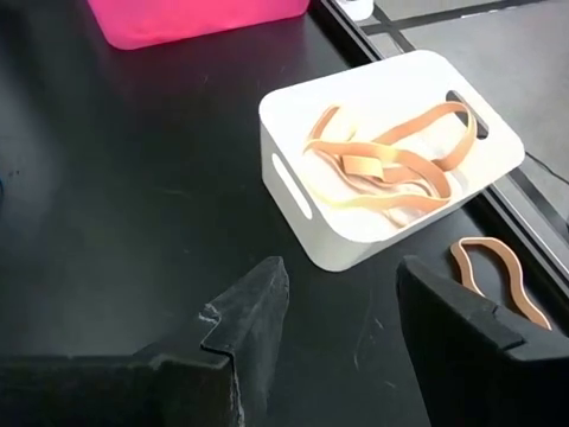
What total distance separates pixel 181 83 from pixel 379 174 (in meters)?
0.219

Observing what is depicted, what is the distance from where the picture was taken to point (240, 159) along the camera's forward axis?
0.360 m

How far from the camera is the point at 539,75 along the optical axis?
193.2cm

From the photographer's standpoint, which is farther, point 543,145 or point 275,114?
point 543,145

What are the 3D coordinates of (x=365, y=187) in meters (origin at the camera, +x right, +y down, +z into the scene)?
(0.075, -0.023, 0.348)

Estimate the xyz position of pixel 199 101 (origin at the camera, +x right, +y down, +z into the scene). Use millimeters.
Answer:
(-83, -111, 388)

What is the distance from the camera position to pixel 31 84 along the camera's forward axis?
36.8 centimetres

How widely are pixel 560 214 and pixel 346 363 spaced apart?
1.627 meters

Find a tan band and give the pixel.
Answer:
(503,279)

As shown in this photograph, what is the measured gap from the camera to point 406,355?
0.295 meters

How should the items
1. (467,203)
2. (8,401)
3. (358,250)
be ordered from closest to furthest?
(8,401) → (358,250) → (467,203)

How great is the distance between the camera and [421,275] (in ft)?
0.287

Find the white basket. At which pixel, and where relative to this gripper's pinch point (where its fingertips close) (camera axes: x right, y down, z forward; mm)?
(390, 147), offset (80, -78, 240)

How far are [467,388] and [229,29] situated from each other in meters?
0.458

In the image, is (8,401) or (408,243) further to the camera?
(408,243)

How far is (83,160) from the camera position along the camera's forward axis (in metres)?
0.337

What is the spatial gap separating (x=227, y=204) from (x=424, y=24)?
2.093 meters

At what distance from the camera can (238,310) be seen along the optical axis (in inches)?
2.86

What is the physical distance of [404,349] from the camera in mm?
297
